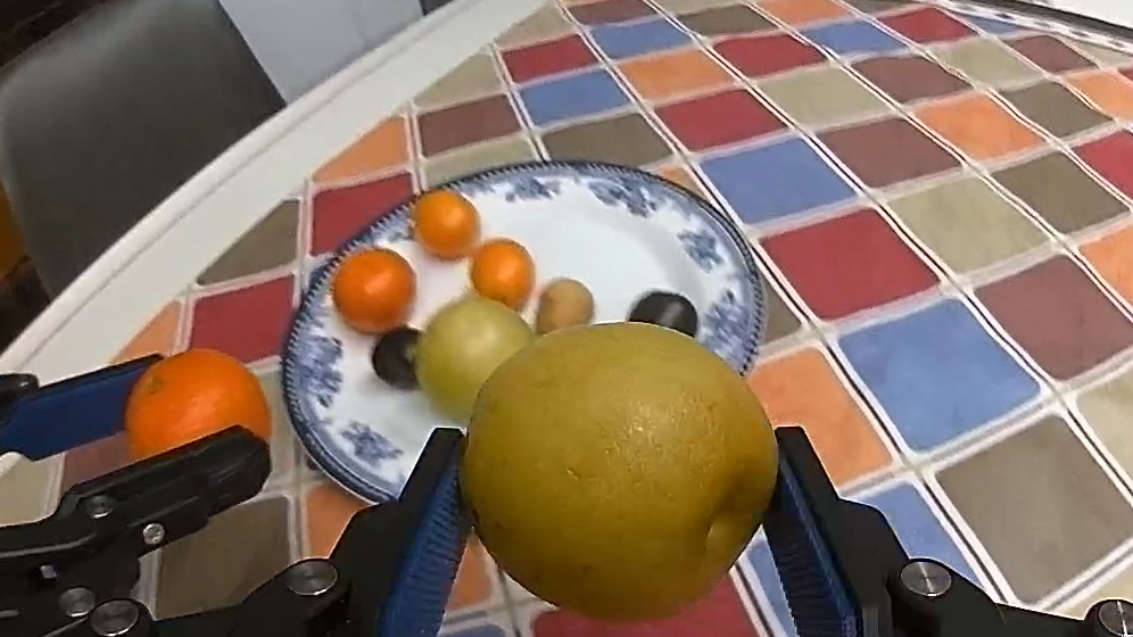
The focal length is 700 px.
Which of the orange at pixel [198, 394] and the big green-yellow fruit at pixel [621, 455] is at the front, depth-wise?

big green-yellow fruit

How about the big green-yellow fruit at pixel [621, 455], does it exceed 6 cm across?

No

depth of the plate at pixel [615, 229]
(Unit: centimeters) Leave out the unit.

35.4

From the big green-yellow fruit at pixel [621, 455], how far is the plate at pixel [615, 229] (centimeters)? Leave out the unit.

26.5

